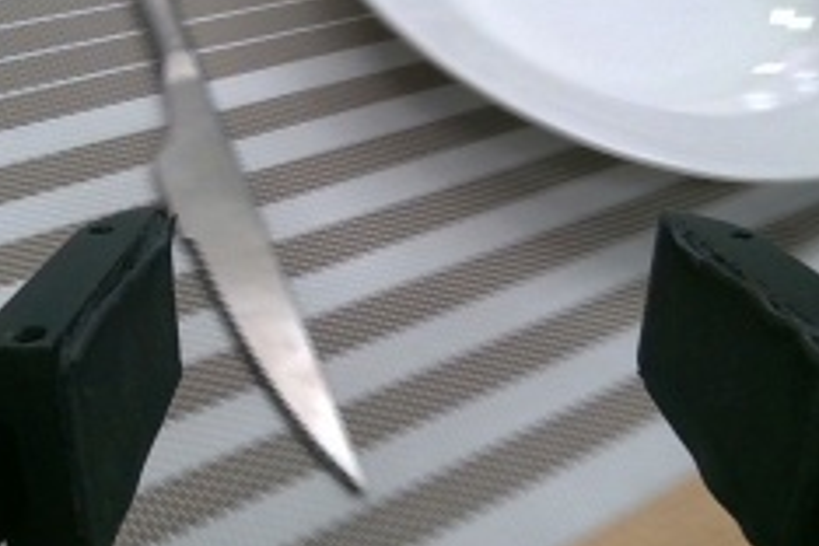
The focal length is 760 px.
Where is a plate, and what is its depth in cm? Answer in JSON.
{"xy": [687, 1], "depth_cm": 26.4}
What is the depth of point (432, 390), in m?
0.178
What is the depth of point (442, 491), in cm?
16.5
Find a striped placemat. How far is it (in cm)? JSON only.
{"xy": [460, 229], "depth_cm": 20.3}
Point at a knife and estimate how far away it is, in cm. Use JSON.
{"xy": [201, 180], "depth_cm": 19.7}
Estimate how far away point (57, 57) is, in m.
0.211
